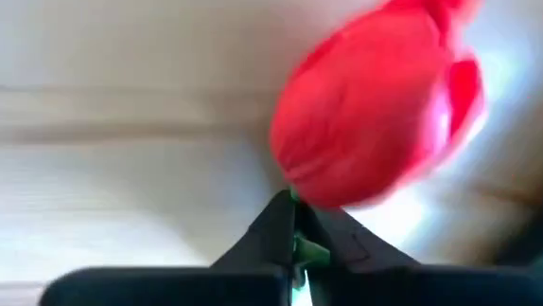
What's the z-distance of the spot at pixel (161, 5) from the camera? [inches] ~2.9 in
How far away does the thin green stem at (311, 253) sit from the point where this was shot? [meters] ~0.080 m
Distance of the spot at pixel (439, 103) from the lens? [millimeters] ~77 mm
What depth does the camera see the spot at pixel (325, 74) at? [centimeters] ~8.3 cm
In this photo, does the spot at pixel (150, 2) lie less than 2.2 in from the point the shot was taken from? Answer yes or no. No
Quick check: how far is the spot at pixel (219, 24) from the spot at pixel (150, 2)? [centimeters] ~1.7 cm
